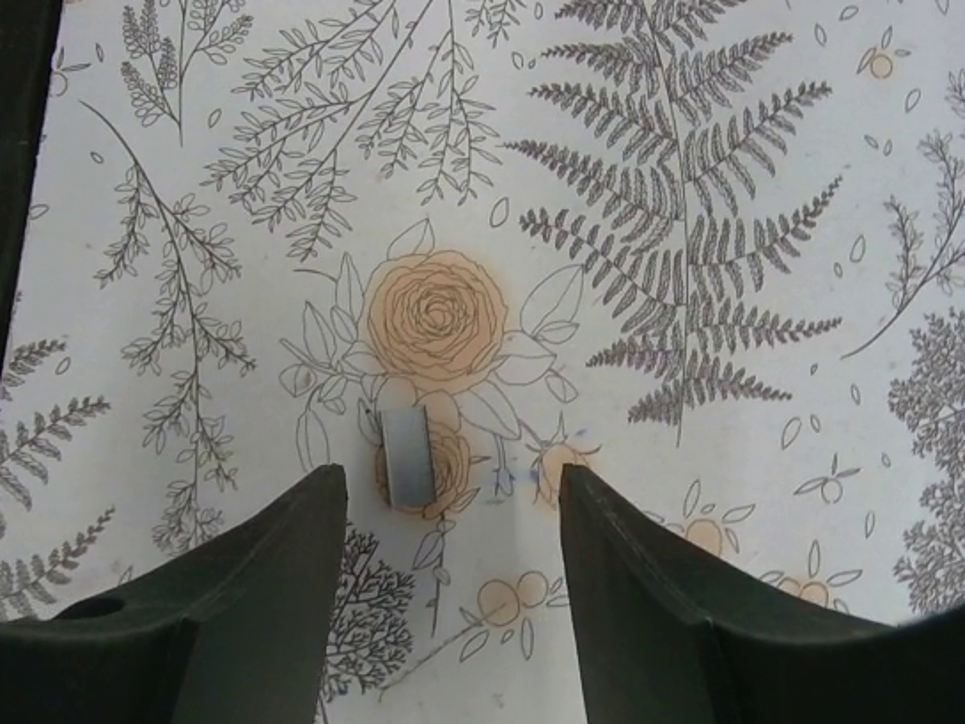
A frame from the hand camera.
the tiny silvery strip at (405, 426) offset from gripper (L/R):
Left by 13 mm
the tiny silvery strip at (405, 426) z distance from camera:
191 mm
